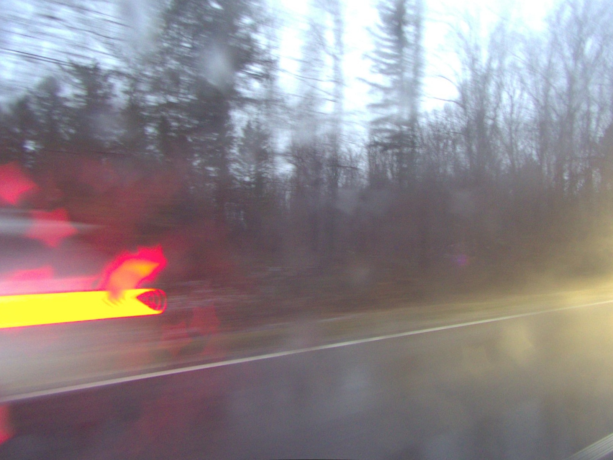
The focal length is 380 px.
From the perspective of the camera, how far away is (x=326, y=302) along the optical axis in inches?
463

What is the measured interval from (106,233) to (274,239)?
2000 cm

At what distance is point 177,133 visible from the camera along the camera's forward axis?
10113 millimetres

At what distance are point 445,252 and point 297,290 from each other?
289 inches

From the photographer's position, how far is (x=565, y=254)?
1929 centimetres

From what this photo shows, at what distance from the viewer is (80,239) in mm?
2318

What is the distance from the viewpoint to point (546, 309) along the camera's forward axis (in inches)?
326

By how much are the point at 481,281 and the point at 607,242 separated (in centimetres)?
2499

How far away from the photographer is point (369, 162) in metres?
25.6

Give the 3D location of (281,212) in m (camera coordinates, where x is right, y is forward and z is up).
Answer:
(-1.31, 19.49, 0.85)

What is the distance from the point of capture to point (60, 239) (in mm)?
2284

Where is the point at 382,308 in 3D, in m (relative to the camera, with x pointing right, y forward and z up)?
(2.50, 12.20, -2.43)

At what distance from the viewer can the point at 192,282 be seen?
2581 mm

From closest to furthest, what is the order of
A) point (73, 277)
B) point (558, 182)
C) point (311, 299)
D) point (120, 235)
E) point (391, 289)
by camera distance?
point (73, 277)
point (120, 235)
point (311, 299)
point (391, 289)
point (558, 182)

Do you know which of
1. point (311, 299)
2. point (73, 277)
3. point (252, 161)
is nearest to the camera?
point (73, 277)

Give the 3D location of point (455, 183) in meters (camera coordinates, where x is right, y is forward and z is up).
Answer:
(8.38, 21.05, 2.52)

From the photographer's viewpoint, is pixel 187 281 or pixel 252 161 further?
pixel 252 161

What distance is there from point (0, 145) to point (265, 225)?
1088cm

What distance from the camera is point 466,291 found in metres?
14.8

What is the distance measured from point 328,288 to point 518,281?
9.94 meters

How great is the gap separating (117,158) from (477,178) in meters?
15.2

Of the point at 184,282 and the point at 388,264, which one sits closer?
the point at 184,282

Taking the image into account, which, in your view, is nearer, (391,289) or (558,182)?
(391,289)
